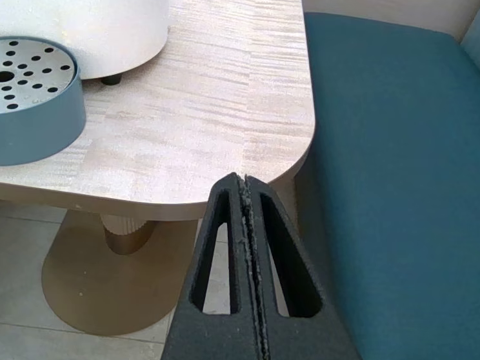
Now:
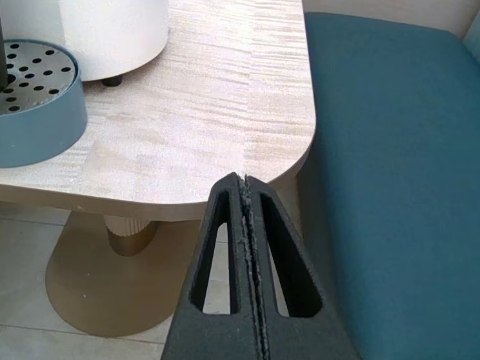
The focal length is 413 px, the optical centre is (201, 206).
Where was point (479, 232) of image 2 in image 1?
[475, 234]
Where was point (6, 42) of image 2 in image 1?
[5, 39]
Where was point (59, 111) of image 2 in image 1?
[57, 109]
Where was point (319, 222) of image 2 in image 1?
[316, 222]
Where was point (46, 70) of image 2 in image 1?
[45, 67]
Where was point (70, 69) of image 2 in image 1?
[69, 67]
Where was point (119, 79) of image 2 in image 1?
[118, 78]
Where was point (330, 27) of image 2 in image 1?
[328, 28]
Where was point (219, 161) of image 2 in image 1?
[219, 161]
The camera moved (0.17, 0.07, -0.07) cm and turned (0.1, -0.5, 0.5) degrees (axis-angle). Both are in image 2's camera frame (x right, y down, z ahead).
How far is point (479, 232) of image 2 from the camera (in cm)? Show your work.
Match in image 1: (475, 234)
Lens distortion: too large to triangulate
Depth by eye ≈ 72.3 cm
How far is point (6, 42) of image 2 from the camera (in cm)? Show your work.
Match in image 1: (5, 39)
Lens distortion: small
Without the rotation = (5, 39) rotated by (-0.1, 0.5, -0.5) degrees = (8, 42)
Shift in x = 8 − 6 = 2 px, too small to triangulate
Depth by eye ≈ 38.1 cm
